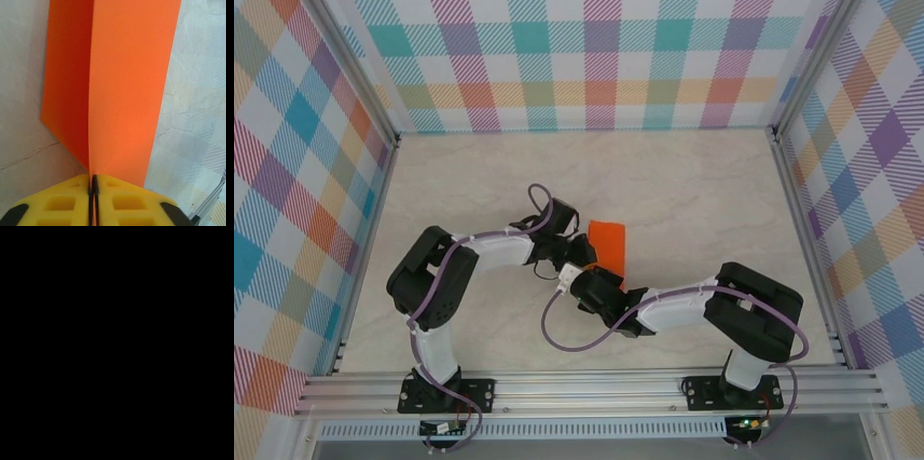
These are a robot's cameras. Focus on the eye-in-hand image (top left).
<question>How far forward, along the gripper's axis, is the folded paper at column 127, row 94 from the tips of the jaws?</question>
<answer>Approximately 45 mm</answer>
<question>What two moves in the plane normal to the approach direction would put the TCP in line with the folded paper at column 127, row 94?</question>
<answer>Right: 23 mm / up: 31 mm</answer>
